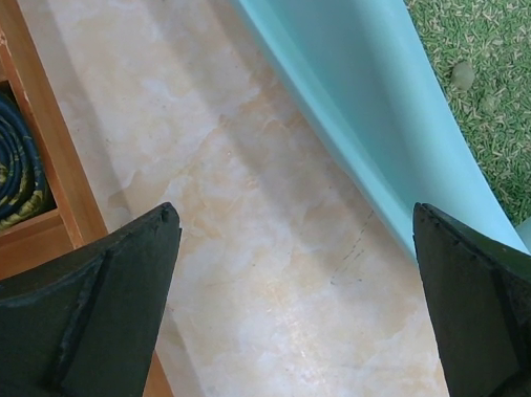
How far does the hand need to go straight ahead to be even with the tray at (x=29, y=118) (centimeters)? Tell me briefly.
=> Roughly 8.7 centimetres ahead of the tips.
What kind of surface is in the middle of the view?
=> A pale, marble-patterned surface
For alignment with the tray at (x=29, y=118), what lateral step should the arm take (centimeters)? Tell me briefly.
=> For the tray at (x=29, y=118): 15.4 centimetres left.
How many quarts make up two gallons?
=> Eight quarts
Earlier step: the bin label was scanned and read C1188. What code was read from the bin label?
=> The bin label read C1188.
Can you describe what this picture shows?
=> Two dark gripper fingers reach over a pale marbled surface, with a wooden-sided container on the left and a light blue raised edge beside a speckled green area on the right.
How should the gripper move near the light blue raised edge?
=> Slowly, without knocking or pressing it
